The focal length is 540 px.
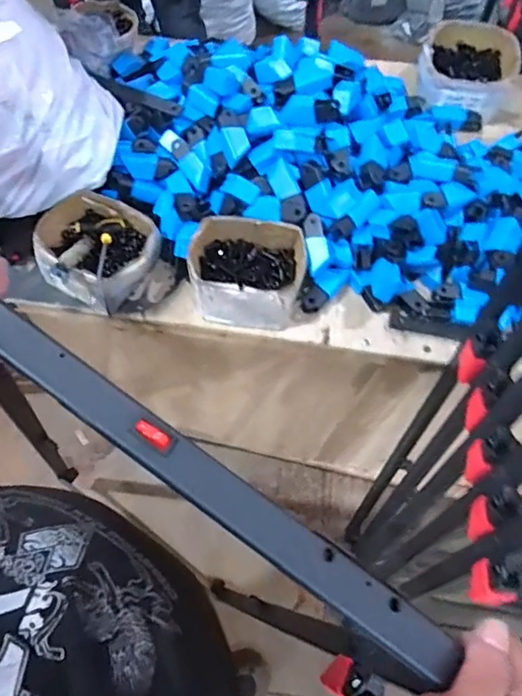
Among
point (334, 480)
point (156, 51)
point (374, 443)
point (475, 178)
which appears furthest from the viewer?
point (334, 480)

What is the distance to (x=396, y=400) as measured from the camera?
100.0 centimetres

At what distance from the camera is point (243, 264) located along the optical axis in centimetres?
81.1

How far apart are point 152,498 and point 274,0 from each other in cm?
197.1

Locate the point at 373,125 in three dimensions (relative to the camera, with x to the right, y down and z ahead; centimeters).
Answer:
(17.0, -34.1, 83.5)

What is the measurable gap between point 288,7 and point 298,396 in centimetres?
190.8

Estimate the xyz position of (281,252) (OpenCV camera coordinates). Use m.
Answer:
(0.030, -0.146, 0.825)

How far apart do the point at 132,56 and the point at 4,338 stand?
0.79 meters

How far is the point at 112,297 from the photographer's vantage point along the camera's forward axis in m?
0.74

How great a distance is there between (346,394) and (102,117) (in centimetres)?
61.9

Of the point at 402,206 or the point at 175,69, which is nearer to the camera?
the point at 402,206

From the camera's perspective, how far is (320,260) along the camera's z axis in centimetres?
76.6

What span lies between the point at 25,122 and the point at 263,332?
42.6 centimetres

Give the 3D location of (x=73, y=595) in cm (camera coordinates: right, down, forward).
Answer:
(-10.2, 13.4, 29.0)

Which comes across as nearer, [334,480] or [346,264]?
[346,264]

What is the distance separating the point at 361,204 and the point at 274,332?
0.22m

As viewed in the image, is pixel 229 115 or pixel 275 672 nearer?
pixel 229 115

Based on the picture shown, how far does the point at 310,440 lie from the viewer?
1.22 m

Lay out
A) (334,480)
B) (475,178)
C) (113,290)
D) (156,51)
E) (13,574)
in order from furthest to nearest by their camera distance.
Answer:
(334,480) → (156,51) → (475,178) → (113,290) → (13,574)

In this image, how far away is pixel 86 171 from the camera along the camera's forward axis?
77.9 cm

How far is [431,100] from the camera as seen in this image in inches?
37.22

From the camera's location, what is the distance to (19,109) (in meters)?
0.67

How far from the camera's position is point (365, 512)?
3.898 ft
